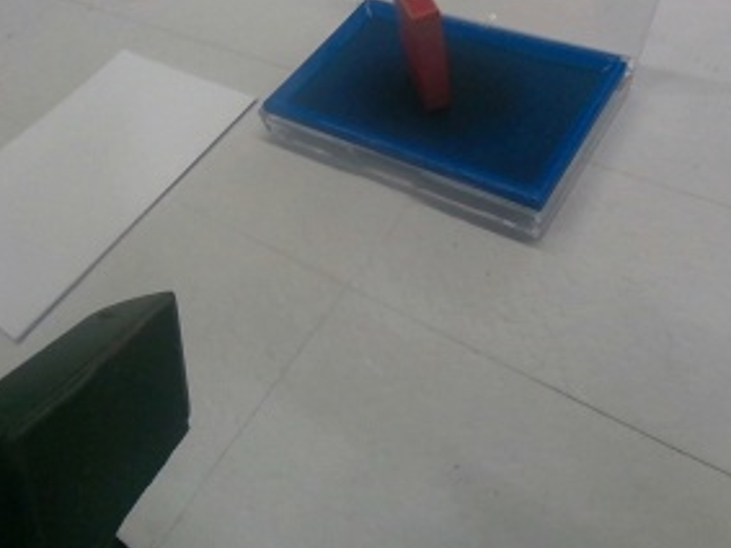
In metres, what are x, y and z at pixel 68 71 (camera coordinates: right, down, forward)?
(-0.168, -0.115, 0.331)

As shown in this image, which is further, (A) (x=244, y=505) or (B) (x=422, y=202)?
(B) (x=422, y=202)

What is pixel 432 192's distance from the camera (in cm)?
22.2

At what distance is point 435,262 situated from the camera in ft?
0.680

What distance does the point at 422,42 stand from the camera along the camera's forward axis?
0.203 meters

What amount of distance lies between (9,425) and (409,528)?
12.8 cm

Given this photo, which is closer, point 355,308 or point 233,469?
point 233,469

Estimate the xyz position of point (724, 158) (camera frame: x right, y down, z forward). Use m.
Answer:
(0.138, -0.044, 0.204)

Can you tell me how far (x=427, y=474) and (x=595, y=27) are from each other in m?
0.217

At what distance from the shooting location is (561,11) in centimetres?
26.7

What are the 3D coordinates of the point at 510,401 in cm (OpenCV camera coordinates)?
(4.6, 4.0, 17.4)

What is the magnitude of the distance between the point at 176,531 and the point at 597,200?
7.22 inches

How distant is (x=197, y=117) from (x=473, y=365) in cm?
18.7

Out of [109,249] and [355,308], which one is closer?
[355,308]

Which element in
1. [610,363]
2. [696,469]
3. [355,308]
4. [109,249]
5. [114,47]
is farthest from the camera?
[114,47]

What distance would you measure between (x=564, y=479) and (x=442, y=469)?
3.6 centimetres

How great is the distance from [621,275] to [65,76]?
1.031 ft

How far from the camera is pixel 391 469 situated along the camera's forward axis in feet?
0.563

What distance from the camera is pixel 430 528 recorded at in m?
0.160

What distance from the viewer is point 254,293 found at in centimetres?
21.8

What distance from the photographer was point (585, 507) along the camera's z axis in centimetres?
15.3

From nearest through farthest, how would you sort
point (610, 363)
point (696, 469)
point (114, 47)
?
point (696, 469) → point (610, 363) → point (114, 47)

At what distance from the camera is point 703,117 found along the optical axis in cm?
21.6
